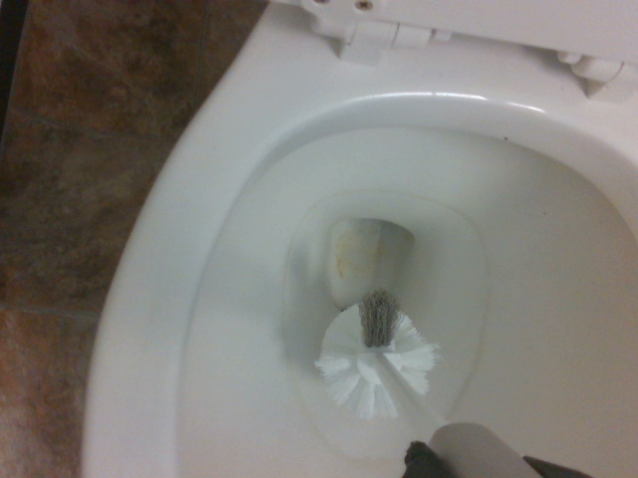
(1) Which is the more faraway one, pixel column 133, row 132 or pixel column 215, row 409?
Solution: Pixel column 133, row 132
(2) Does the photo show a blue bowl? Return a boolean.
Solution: False
(3) does the camera sit more than 50 cm from pixel column 151, row 410
Return a boolean.
Solution: False
